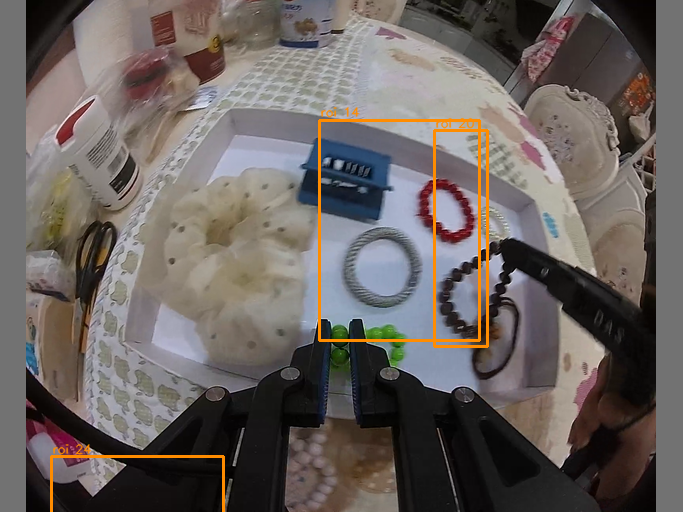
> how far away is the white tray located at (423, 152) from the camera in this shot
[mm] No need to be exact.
198 mm.
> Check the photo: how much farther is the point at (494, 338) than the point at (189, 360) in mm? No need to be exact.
38 mm.
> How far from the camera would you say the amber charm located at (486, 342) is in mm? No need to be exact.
163 mm.
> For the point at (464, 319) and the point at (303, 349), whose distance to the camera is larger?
The point at (464, 319).
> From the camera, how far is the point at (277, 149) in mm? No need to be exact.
198 mm.
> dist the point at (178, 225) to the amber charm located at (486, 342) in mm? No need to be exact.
236 mm.
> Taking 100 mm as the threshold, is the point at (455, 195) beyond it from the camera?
Yes.
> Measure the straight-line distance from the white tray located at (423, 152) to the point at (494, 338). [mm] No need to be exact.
176 mm.
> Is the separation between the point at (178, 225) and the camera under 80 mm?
No.
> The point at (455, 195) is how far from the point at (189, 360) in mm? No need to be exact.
265 mm.
